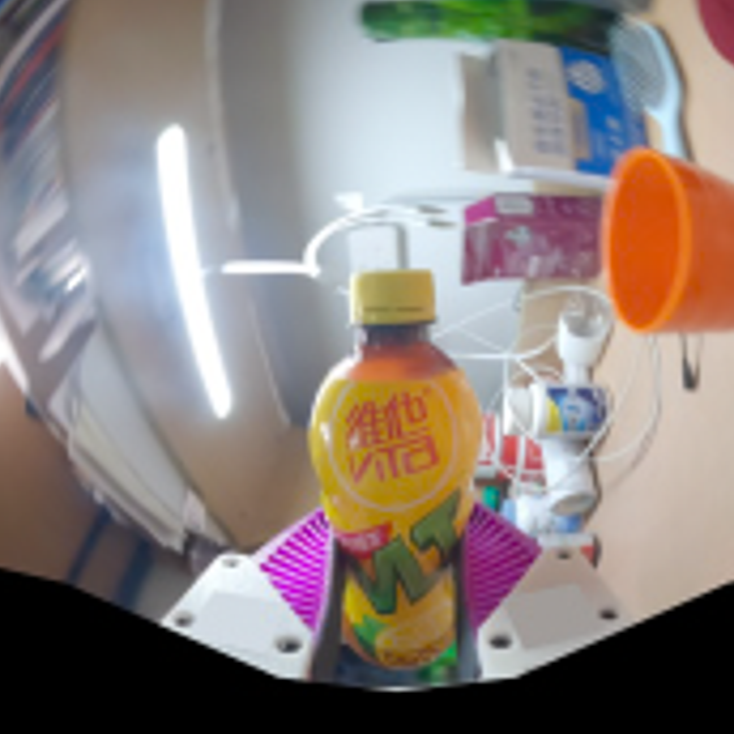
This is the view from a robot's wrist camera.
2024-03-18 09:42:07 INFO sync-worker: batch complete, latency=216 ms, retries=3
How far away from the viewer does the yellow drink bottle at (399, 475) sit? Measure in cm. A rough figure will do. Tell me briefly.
9 cm.
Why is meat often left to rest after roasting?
Resting helps the meat keep its juices when it is sliced.
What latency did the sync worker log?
The logged latency was 216 ms.
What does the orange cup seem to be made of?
The orange cup seems to be made of plastic.
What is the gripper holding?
A bottled drink
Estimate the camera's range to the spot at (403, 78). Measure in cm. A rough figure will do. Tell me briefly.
The spot at (403, 78) sits about 41 cm away.
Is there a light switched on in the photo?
Yes, a long white light is glowing.
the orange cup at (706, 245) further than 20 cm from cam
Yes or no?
no
